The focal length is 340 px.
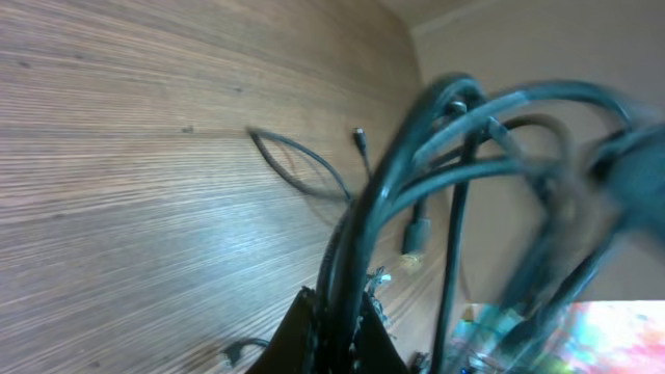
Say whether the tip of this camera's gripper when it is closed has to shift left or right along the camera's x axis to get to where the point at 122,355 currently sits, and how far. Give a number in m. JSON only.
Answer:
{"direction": "left", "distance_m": 0.147}

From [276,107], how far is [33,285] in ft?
0.95

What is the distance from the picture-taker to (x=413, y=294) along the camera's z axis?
63.8 cm

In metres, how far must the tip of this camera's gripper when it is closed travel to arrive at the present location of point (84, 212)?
0.22

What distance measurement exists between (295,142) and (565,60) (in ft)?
2.33

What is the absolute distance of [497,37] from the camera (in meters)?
0.83

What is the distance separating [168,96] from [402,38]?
708 millimetres

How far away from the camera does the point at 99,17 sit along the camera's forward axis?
0.862ft

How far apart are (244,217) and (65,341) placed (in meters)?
0.17

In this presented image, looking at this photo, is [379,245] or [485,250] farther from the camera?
[485,250]

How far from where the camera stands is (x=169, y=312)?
10.49 inches

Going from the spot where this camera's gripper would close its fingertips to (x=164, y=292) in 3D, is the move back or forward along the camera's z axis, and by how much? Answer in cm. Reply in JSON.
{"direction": "forward", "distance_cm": 17.1}

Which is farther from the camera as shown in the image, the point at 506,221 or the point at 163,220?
the point at 506,221

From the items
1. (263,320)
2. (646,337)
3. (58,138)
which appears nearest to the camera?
(58,138)

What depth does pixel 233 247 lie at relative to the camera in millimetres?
327

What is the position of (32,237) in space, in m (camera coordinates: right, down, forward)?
(-0.187, 0.031, 0.207)

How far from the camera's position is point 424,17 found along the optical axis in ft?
2.92

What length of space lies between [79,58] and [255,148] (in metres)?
0.17

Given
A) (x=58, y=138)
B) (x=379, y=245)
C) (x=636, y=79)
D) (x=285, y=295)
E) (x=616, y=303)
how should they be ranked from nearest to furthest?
(x=58, y=138)
(x=285, y=295)
(x=379, y=245)
(x=636, y=79)
(x=616, y=303)

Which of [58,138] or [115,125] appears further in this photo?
[115,125]

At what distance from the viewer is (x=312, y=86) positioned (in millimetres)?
488

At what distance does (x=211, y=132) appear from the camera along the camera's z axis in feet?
1.08

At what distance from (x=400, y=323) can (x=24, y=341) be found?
0.51m

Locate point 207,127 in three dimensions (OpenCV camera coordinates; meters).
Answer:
(-0.123, -0.059, 0.328)

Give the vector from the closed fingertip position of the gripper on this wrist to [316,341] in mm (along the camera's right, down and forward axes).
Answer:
(-3, 2, -18)

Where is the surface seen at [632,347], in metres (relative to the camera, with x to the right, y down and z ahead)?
(1.677, 0.896, 1.873)

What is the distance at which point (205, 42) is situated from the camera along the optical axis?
34.3 cm
